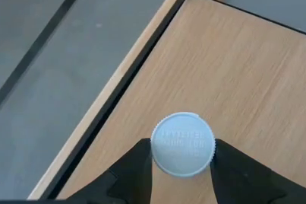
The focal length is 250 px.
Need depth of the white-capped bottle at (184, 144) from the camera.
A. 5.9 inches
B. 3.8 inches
B
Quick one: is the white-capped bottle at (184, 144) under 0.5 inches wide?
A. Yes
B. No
B
